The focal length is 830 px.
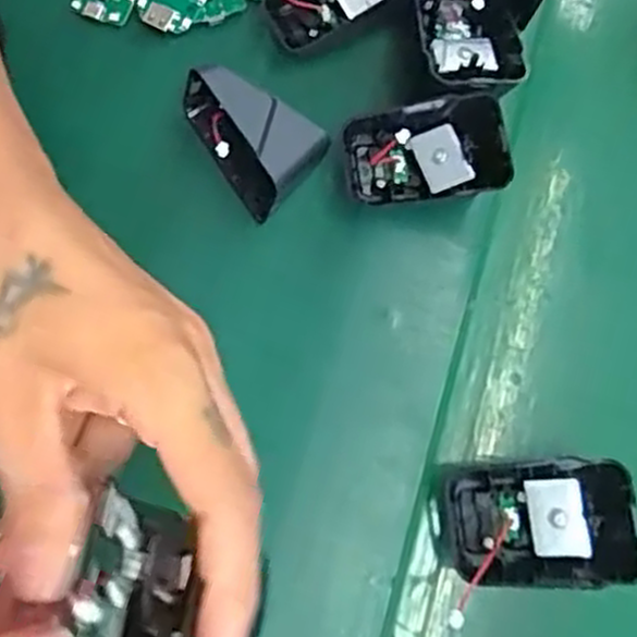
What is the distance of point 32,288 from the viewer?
0.228 meters

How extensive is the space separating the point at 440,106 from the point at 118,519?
0.701 feet

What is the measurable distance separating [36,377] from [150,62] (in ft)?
0.654

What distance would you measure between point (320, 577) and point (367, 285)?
0.118 metres

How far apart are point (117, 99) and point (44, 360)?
192mm

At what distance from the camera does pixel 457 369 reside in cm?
38.4

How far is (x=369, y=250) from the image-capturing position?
372mm

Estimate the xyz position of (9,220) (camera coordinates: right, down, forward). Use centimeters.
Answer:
(-8.9, -2.8, 23.0)

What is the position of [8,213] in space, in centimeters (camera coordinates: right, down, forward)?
(-9.0, -3.0, 23.1)

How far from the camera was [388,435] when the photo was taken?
36.8 centimetres

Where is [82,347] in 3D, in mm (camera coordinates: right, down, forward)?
(-65, 7, 230)

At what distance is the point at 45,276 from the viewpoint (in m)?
0.229

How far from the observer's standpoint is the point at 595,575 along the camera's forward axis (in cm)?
35.0

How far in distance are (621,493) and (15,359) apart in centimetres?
23.4

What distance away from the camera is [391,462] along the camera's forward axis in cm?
36.6

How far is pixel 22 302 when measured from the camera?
227mm

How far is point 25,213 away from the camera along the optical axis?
23.4cm

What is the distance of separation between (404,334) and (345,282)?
33 millimetres
